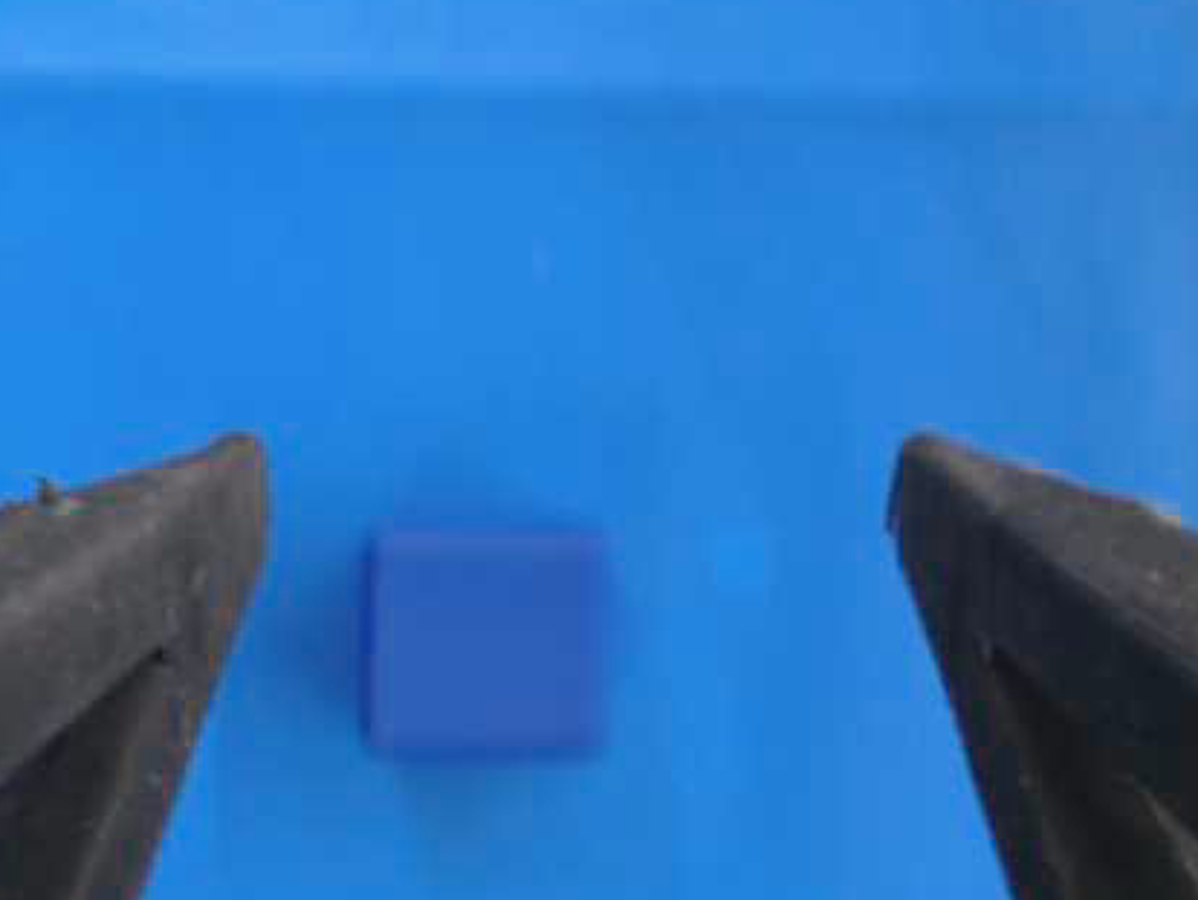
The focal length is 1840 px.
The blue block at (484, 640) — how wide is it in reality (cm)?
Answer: 4
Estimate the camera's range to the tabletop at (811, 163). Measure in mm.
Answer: 343
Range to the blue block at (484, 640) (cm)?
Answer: 29
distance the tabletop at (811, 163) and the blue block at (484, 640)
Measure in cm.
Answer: 11
